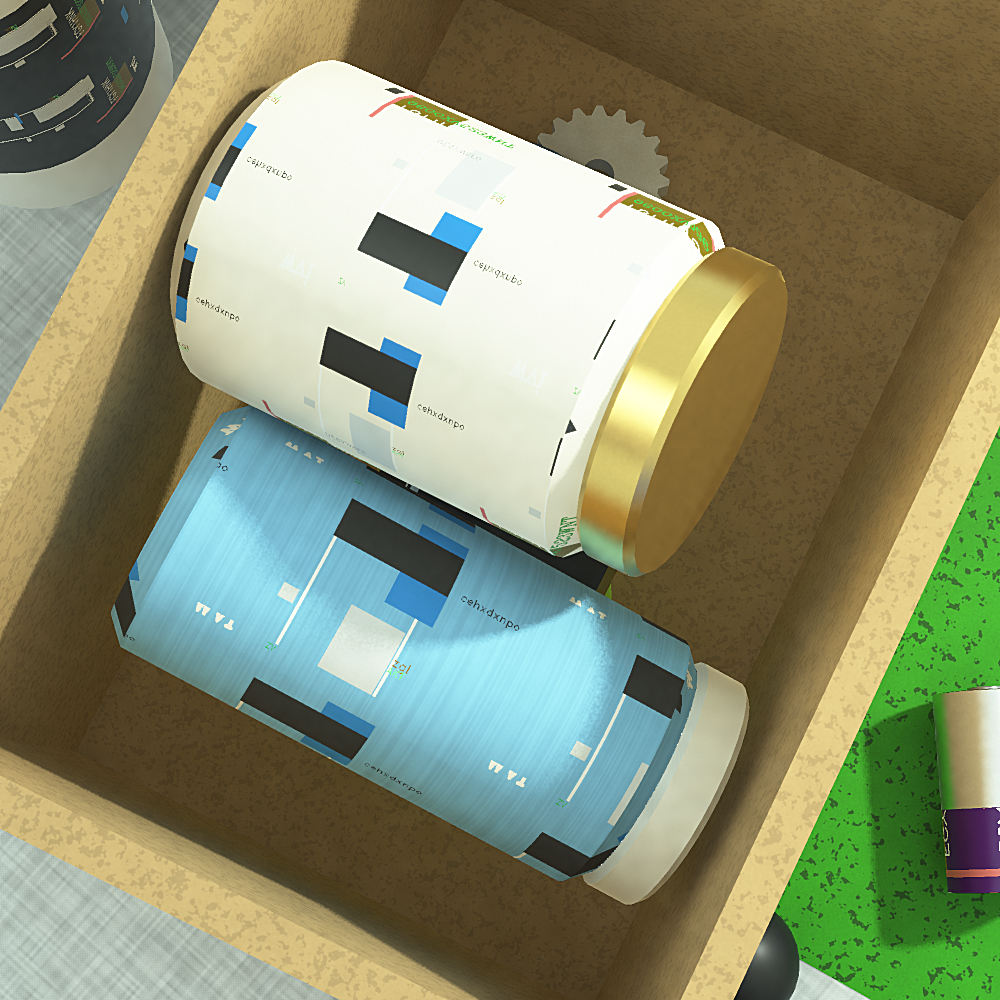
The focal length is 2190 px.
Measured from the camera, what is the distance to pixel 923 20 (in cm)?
58.9

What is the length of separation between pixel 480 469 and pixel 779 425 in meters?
0.237

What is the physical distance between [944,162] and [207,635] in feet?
0.964

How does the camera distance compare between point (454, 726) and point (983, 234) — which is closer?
point (454, 726)

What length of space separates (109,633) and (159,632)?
0.459 ft

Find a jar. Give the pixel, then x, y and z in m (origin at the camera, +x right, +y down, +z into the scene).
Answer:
(432, 658), at (-0.016, 0.037, 0.516)

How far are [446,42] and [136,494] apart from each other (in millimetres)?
209

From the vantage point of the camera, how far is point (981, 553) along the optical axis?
0.703m

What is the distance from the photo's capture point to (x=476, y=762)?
52.2 cm

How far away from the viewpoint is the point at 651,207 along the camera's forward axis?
1.622 feet

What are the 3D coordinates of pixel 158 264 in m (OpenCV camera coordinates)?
(-0.080, -0.055, 0.515)

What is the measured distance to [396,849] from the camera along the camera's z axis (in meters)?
0.686

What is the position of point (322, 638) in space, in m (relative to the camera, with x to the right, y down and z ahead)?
(-0.042, 0.032, 0.514)

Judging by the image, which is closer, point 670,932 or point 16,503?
point 16,503

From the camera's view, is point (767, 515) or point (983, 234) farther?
point (767, 515)

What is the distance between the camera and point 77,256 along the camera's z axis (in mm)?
717

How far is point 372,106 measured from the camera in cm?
50.7

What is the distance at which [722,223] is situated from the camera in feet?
2.349
